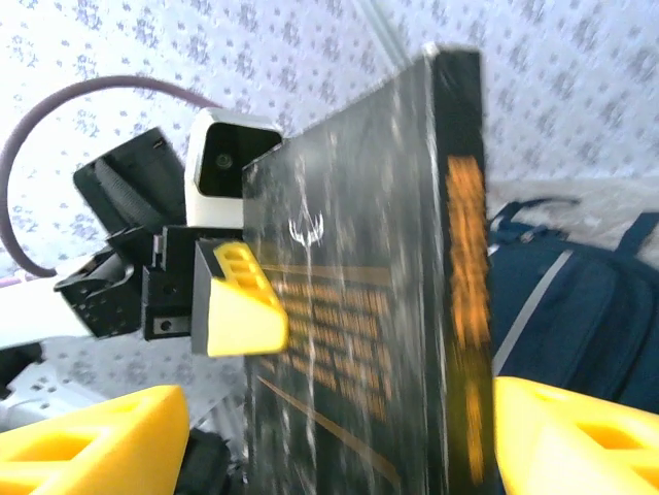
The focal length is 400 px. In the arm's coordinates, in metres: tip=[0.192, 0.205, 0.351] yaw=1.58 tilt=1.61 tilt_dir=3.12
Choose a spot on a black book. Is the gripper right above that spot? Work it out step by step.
Black book: at (365, 208)
Where the gripper would land: (367, 439)
Gap right in the picture ≈ 0.026 m
Gap up in the picture ≈ 0.025 m
Picture right, in the arm's axes = (cos(yaw), sin(yaw)) = (cos(1.58), sin(1.58)) = (-0.009, 1.000)
Picture up, in the arm's axes = (-sin(yaw), cos(yaw)) = (-1.000, -0.009)
Move = gap right × picture right + gap up × picture up = 0.026 × (-0.009, 1.000) + 0.025 × (-1.000, -0.009) = (-0.025, 0.026) m
Target = tip + move = (0.192, 0.205) + (-0.025, 0.026) = (0.167, 0.231) m
Length of the move = √((-0.025)² + 0.026²) = 0.036 m
Lined up (within 0.02 m)? 0.036 ≥ 0.02, so no
